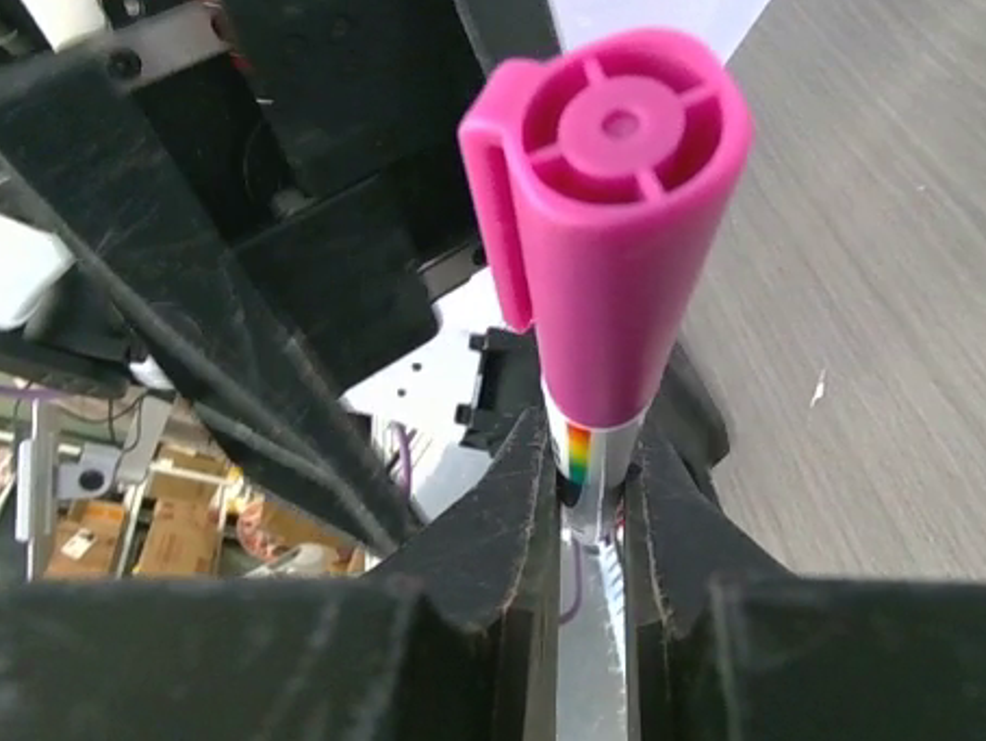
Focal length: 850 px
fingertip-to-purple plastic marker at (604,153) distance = 4 inches
